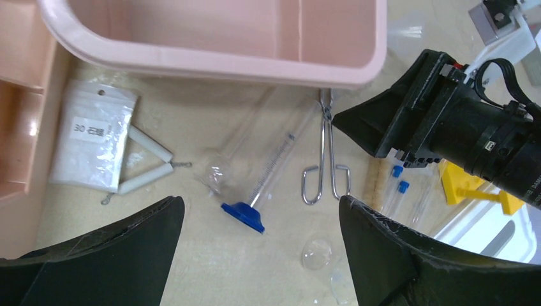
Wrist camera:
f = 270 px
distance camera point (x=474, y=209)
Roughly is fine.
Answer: about 49 cm
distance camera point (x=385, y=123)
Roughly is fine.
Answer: about 26 cm
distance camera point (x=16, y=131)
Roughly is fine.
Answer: about 21 cm
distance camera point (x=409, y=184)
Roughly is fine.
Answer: about 42 cm
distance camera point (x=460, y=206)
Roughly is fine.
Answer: about 49 cm
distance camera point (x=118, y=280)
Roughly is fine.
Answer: about 9 cm
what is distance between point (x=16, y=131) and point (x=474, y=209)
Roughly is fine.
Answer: about 63 cm
